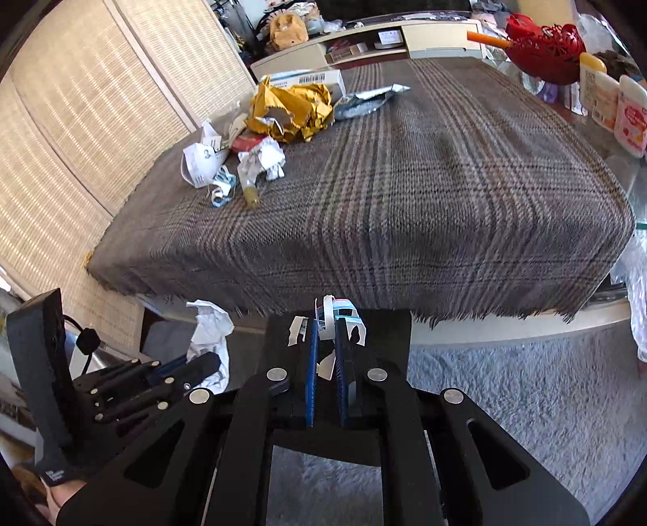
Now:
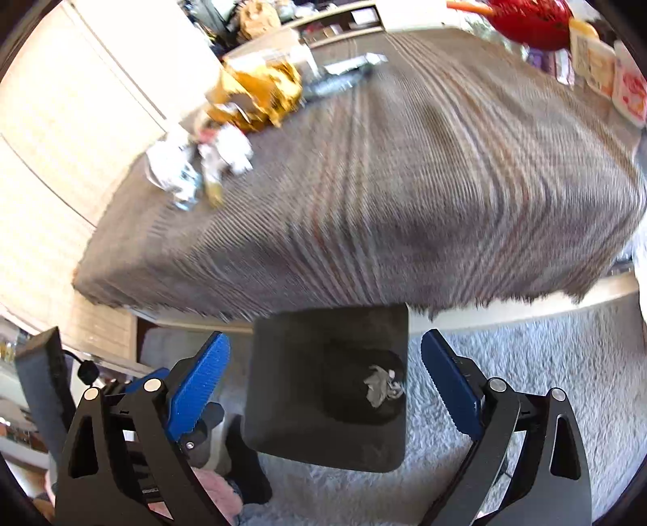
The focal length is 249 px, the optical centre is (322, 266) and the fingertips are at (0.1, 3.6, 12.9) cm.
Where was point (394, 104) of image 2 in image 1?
[413, 133]
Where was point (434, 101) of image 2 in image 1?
[447, 132]
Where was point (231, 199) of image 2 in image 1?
[266, 203]
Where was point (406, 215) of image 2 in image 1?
[416, 226]
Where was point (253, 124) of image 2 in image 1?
[285, 136]
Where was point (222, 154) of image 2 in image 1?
[263, 164]
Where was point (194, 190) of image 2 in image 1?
[229, 190]
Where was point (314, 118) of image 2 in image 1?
[343, 138]
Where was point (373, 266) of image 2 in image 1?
[384, 269]
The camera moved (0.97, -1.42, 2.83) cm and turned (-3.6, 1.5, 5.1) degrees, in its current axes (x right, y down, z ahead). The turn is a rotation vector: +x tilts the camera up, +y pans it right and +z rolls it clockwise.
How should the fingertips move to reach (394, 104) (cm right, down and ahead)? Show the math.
Same point in image 1: (413, 133)
Lens distortion: too large to triangulate
Depth by eye ≈ 17.0 cm
Right of the camera ≈ 6.0 cm
Down from the camera ≈ -13.5 cm
Offset = (right, down, depth) − fingertips = (6.0, -13.5, 17.0) − (0.1, 3.6, 12.9) = (5.9, -17.1, 4.1) cm
Between the fingers? no
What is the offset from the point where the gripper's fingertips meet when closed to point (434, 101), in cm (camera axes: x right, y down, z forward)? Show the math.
Same point in image 1: (447, 132)
Lens distortion: too large to triangulate
Depth by eye ≈ 15.4 cm
Right of the camera ≈ 9.0 cm
Down from the camera ≈ -13.3 cm
Offset = (right, down, depth) − fingertips = (9.0, -13.3, 15.4) − (0.1, 3.6, 12.9) = (8.9, -16.9, 2.5) cm
Between the fingers? no
